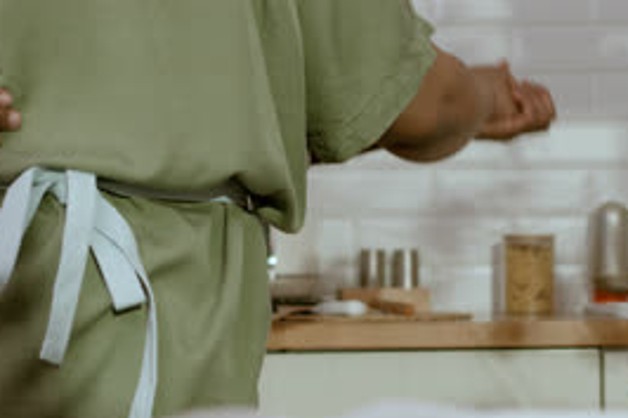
The distance from the camera to the metal canister seen at (615, 251) is 11.4 ft.
